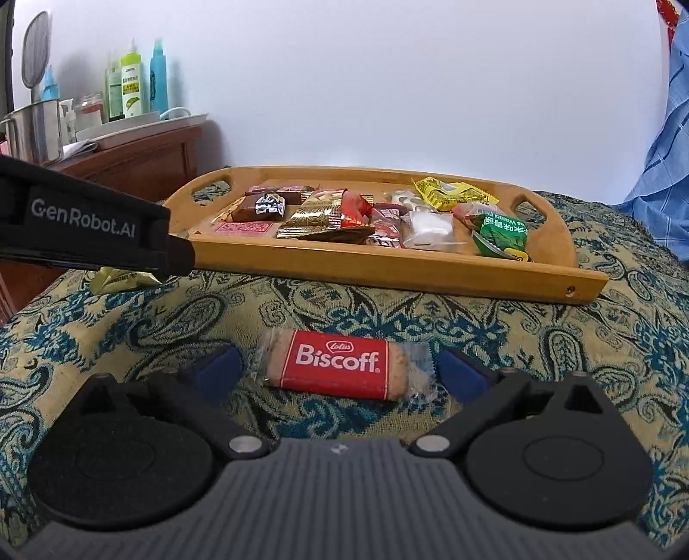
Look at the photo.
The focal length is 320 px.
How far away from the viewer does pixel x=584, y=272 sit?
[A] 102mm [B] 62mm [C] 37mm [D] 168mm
D
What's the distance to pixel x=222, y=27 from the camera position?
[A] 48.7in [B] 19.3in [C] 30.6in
B
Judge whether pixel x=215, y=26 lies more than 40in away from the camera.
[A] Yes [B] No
B
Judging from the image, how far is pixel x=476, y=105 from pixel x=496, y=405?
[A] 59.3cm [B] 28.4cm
A
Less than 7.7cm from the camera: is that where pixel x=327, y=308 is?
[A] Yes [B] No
B
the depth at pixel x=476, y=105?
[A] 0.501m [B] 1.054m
A
